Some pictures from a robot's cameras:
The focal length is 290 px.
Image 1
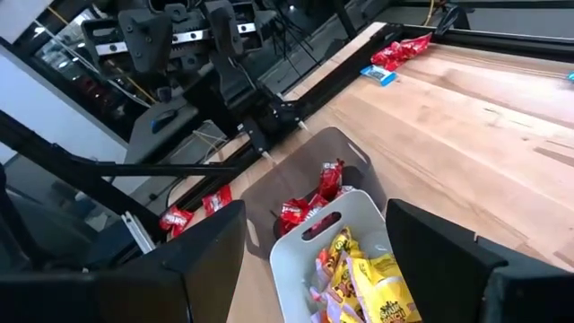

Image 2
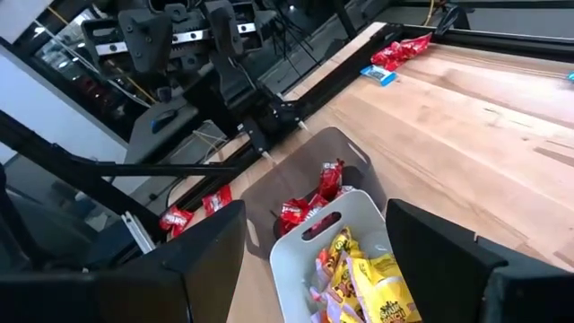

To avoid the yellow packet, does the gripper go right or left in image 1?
left
